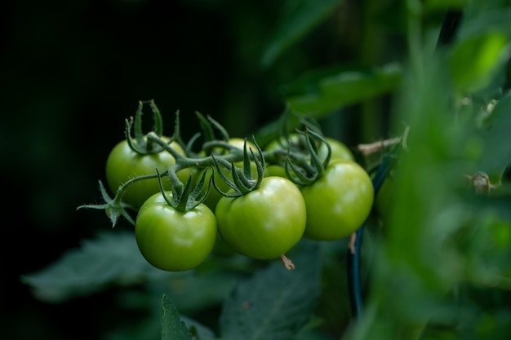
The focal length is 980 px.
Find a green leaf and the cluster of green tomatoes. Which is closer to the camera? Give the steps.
Green leaf: pixel (91, 267), depth ≈ 63.0 cm
Cluster of green tomatoes: pixel (231, 192), depth ≈ 45.1 cm
Depths: 45.1 < 63.0
Closer to the camera: cluster of green tomatoes
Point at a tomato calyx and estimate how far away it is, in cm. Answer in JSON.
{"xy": [239, 174], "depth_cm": 44.2}
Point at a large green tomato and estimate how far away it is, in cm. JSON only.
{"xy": [263, 219], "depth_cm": 44.0}
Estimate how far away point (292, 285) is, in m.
0.541
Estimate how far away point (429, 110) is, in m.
0.304
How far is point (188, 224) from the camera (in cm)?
43.9
